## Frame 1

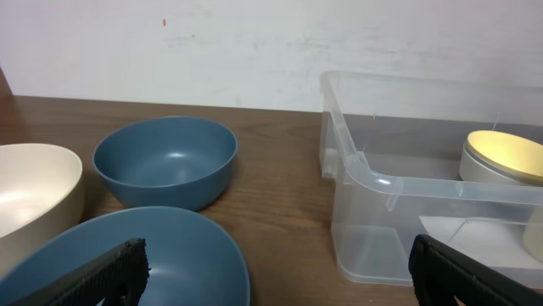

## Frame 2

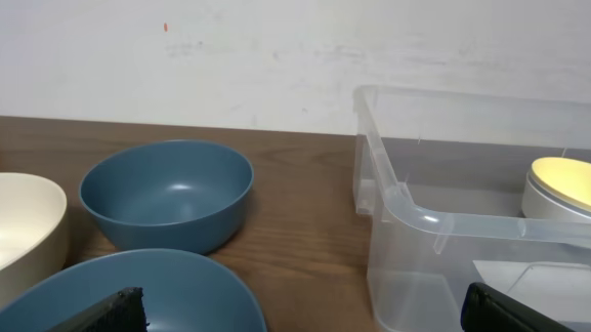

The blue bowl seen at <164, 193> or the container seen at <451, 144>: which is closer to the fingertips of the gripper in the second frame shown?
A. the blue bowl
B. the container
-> A
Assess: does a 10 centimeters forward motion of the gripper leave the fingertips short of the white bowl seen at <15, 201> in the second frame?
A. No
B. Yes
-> B
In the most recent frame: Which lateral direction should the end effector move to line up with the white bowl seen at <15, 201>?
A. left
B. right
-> A
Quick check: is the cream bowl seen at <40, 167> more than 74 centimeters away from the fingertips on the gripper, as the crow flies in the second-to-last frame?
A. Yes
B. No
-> B
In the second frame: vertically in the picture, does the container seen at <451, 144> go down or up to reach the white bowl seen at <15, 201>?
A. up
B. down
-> B
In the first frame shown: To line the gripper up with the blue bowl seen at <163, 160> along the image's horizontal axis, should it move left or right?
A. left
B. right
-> A
